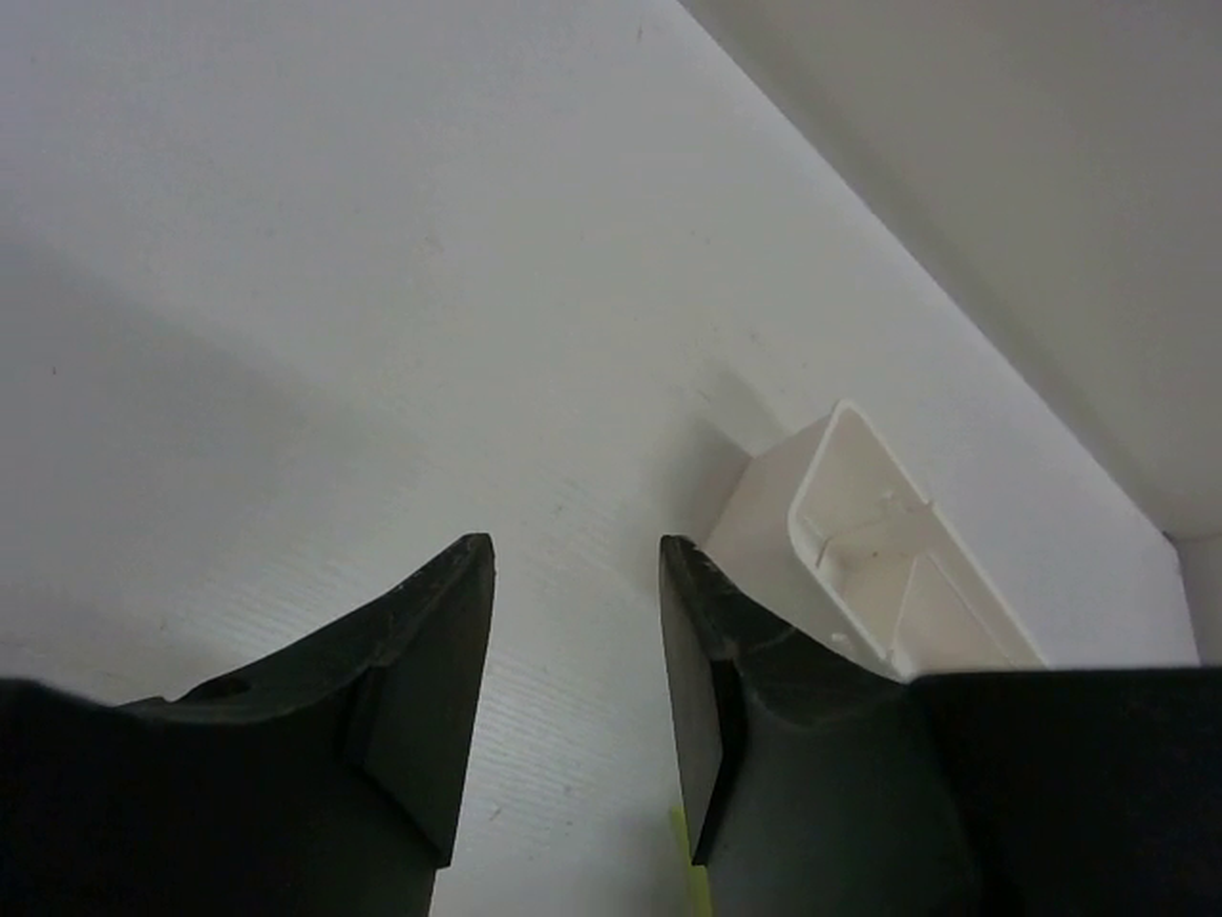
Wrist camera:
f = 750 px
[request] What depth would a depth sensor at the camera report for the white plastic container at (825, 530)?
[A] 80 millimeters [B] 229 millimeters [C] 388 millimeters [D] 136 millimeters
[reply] [C]
